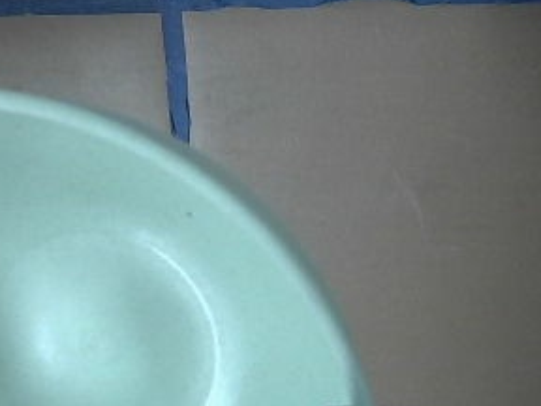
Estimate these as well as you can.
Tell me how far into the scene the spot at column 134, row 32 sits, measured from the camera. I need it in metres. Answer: 0.400 m from the camera.
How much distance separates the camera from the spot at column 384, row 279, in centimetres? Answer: The depth is 42.4 cm.
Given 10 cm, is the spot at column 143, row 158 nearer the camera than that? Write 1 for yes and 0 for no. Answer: 0
